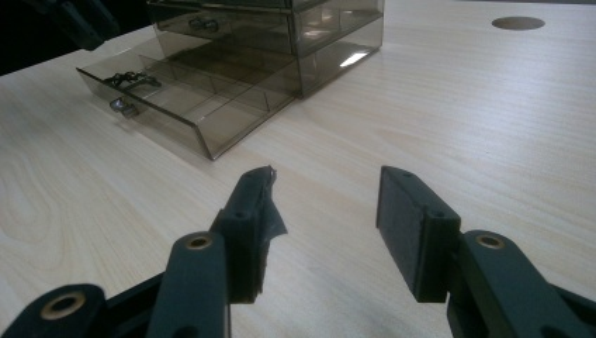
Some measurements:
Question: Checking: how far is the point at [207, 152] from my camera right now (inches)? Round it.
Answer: 8

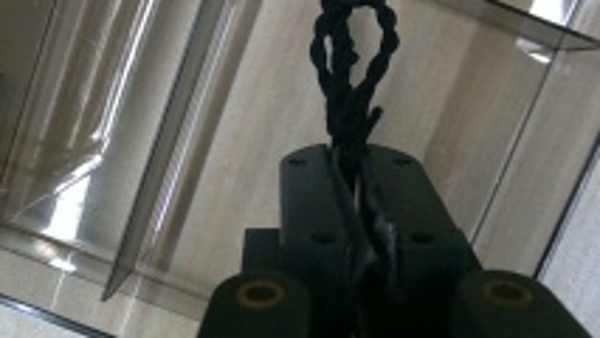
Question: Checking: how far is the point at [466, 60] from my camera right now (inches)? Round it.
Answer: 5

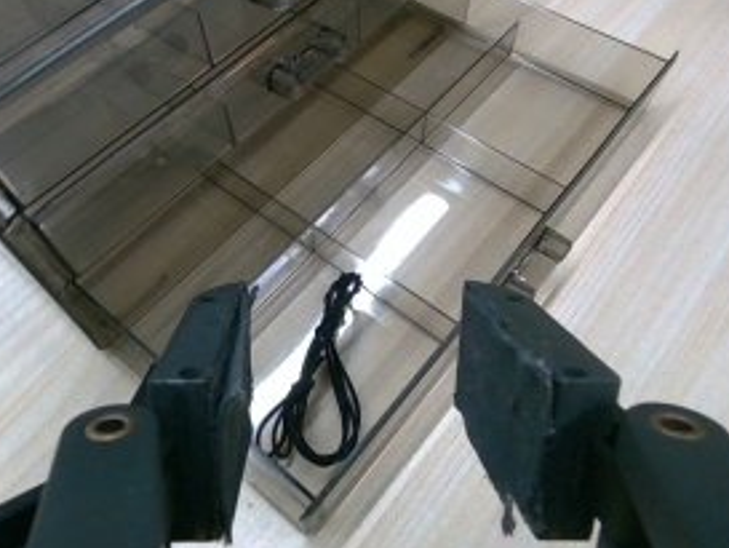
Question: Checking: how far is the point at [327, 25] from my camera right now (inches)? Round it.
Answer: 9

